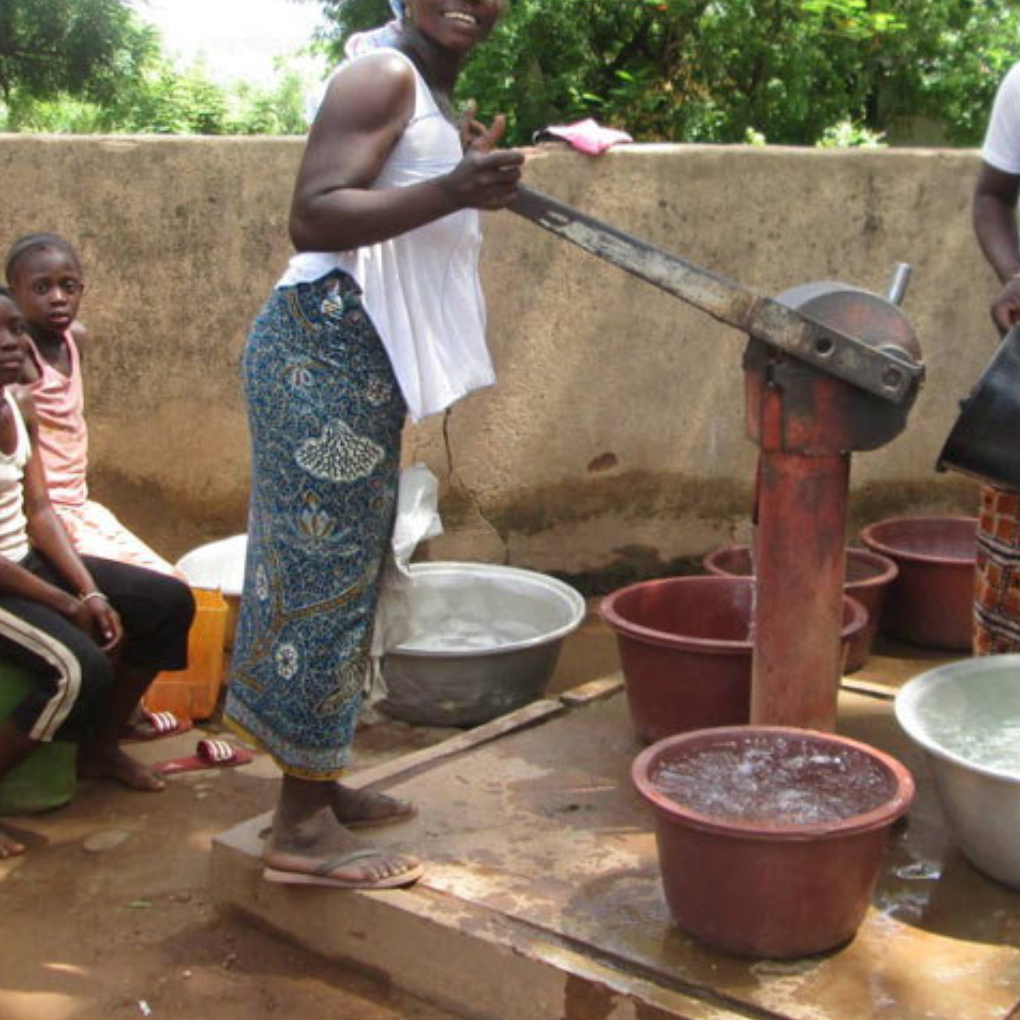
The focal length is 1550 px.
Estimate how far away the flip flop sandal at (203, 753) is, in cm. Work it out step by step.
Edge pixels: (153, 765), (252, 753)
Physical span ≈ 23.6 cm
Apparent span = √((252 - 153)² + (765 - 753)²) = 100 px
Distance = focal length · physical span / apparent span = 1550 · 23.6 / 100 = 365.8 cm
